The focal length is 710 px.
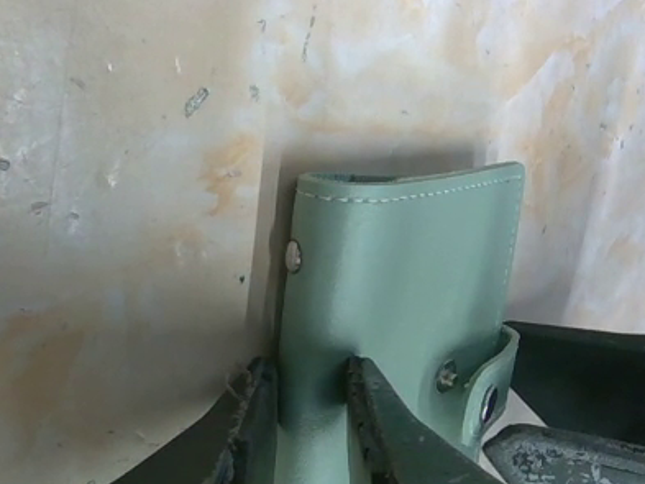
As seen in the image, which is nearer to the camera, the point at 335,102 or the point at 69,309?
the point at 69,309

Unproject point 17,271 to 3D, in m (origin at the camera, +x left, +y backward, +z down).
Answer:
(0.047, -0.107, 0.005)

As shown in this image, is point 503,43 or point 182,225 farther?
point 503,43

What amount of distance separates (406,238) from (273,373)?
0.129 ft

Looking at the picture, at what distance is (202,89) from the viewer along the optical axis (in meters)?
0.12

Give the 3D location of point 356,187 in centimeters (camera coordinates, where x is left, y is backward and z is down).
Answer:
(-0.7, -13.7, -1.0)

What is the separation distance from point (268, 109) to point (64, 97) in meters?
0.04

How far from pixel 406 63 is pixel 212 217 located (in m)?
0.06

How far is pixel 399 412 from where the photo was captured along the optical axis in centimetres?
11.1

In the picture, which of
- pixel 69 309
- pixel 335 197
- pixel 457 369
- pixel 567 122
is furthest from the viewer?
pixel 567 122

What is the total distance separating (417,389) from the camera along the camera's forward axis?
0.557ft

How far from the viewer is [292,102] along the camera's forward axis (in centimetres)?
13.9

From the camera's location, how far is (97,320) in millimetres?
119

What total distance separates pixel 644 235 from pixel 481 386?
0.503ft

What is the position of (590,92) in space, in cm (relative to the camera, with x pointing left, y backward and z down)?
(-8.5, -22.9, -4.7)

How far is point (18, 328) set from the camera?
0.11 metres

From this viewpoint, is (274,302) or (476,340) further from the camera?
(476,340)

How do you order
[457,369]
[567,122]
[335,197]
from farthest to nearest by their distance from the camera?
1. [567,122]
2. [457,369]
3. [335,197]

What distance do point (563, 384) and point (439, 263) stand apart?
8.2 cm

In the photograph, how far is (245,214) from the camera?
0.449 feet

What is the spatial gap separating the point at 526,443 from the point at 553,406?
5.6 centimetres

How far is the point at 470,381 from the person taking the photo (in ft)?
0.61

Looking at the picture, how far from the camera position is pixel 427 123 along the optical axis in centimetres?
17.2
